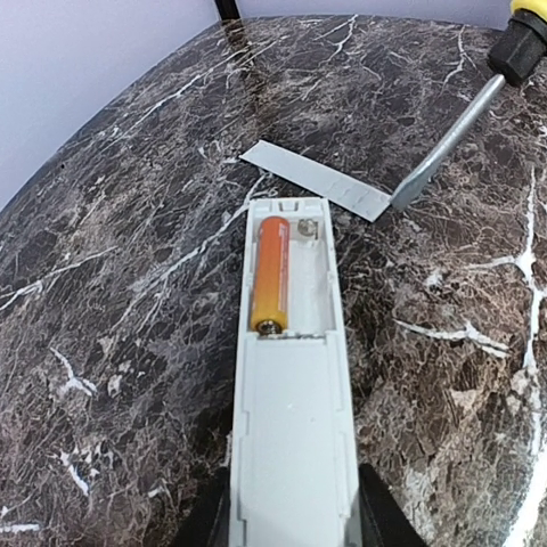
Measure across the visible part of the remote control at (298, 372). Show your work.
Physical size ≈ 2.8 cm
Edge pixels: (236, 372), (348, 372)
Size in the image = 348 − 236 = 112 px
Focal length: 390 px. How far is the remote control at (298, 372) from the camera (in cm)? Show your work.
Distance from the camera = focal length × physical size / size in the image = 390 × 2.8 / 112 = 9.8 cm
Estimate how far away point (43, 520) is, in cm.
19.5
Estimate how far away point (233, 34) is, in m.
0.580
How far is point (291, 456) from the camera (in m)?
0.081
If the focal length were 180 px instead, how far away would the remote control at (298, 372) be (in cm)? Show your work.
Distance from the camera = focal length × physical size / size in the image = 180 × 2.8 / 112 = 4.5 cm
